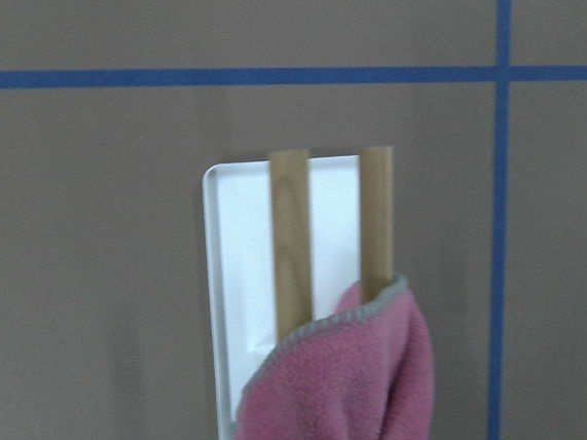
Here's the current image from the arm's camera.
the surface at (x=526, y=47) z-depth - 32cm
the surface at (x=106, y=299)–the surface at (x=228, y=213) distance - 9cm
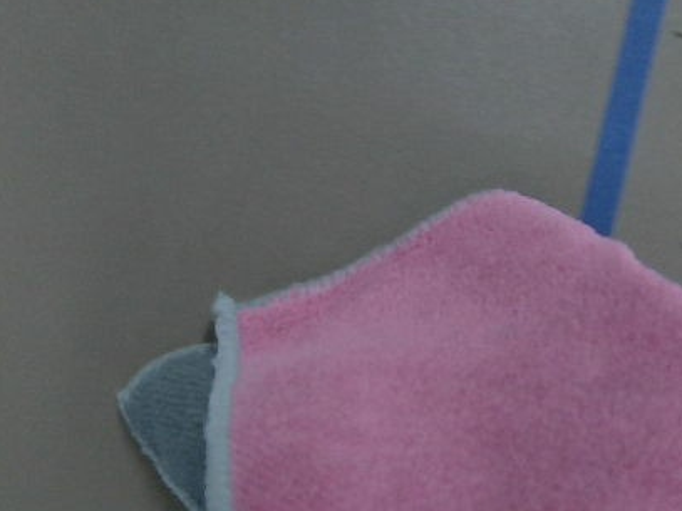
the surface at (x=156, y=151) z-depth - 22cm
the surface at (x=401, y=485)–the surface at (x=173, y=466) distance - 7cm
